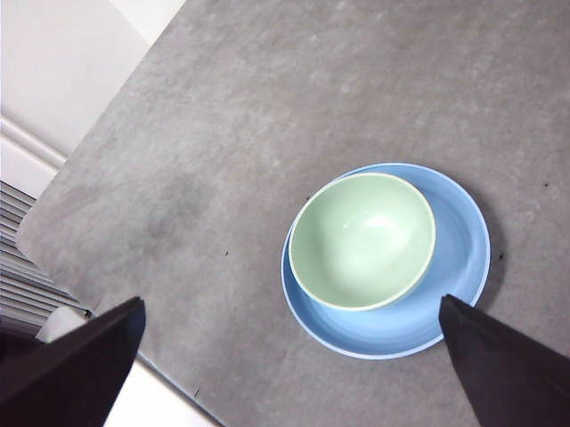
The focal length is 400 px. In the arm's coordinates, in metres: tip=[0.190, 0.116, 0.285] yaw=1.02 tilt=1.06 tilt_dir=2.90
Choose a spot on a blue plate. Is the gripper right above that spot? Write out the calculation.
Blue plate: pixel (393, 331)
Where the gripper would land: (449, 423)
Gap right in the picture ≈ -0.031 m
Gap up in the picture ≈ 0.074 m
Picture right, in the arm's axes = (cos(yaw), sin(yaw)) = (cos(1.02), sin(1.02)) = (0.523, 0.852)
Picture up, in the arm's axes = (-sin(yaw), cos(yaw)) = (-0.852, 0.523)
Move = gap right · picture right + gap up · picture up = -0.031 · (0.523, 0.852) + 0.074 · (-0.852, 0.523) = (-0.079, 0.012) m
New position = tip + move = (0.190, 0.116) + (-0.079, 0.012) = (0.111, 0.128) m
Distance to move = √((-0.079)² + 0.012²) = 0.080 m
Lined up (within 0.02 m)? 0.080 ≥ 0.02, so no
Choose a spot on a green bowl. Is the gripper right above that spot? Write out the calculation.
Green bowl: pixel (362, 242)
Where the gripper would land: (449, 423)
Gap right in the picture ≈ -0.048 m
Gap up in the picture ≈ 0.168 m
Picture right, in the arm's axes = (cos(yaw), sin(yaw)) = (cos(1.02), sin(1.02)) = (0.523, 0.852)
Picture up, in the arm's axes = (-sin(yaw), cos(yaw)) = (-0.852, 0.523)
Move = gap right · picture right + gap up · picture up = -0.048 · (0.523, 0.852) + 0.168 · (-0.852, 0.523) = (-0.168, 0.047) m
New position = tip + move = (0.190, 0.116) + (-0.168, 0.047) = (0.022, 0.163) m
Distance to move = √((-0.168)² + 0.047²) = 0.174 m
Lined up (within 0.02 m)? 0.174 ≥ 0.02, so no
